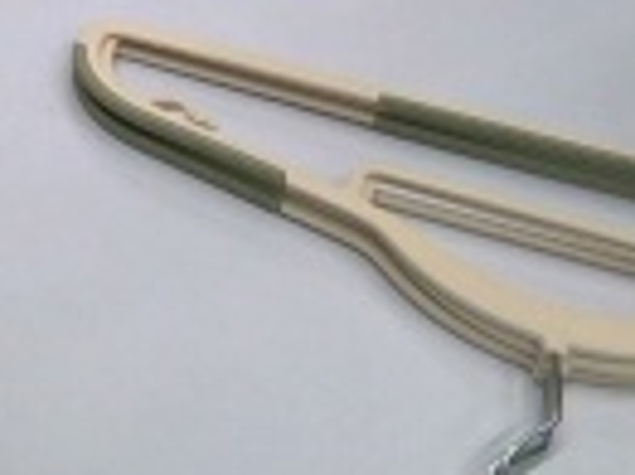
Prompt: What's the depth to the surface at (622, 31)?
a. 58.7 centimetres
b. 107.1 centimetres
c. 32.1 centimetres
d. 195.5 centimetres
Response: a

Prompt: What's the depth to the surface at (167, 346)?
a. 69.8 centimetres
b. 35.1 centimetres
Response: b

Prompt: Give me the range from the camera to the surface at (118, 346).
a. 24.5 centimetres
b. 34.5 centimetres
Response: b

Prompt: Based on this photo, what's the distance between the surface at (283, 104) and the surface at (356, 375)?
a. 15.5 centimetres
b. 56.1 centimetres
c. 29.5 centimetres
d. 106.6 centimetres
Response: a

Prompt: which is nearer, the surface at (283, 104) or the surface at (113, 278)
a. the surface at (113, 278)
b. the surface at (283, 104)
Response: a

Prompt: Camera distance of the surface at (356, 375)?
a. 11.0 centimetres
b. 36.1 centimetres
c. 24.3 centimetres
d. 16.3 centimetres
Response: b

